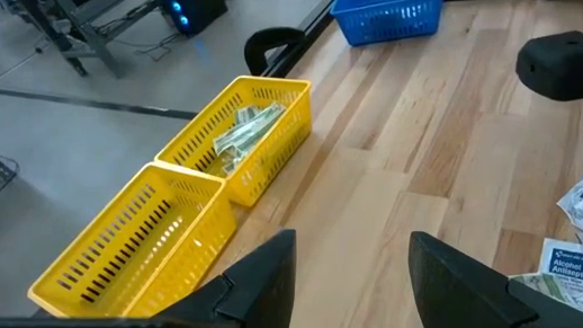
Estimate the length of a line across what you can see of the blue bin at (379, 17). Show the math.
True span: about 14.7 cm
Edges: (332, 15), (440, 15)
Span in pixels = 440 - 332 = 108 px
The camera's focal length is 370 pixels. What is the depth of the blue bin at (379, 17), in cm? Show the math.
Depth = focal length * true span / span in pixels = 370 * 14.7 / 108 = 50.4 cm
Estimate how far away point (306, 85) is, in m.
0.395
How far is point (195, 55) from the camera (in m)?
2.989
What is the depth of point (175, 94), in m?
2.611
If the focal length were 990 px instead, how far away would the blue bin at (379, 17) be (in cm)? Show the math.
Depth = focal length * true span / span in pixels = 990 * 14.7 / 108 = 134.8 cm
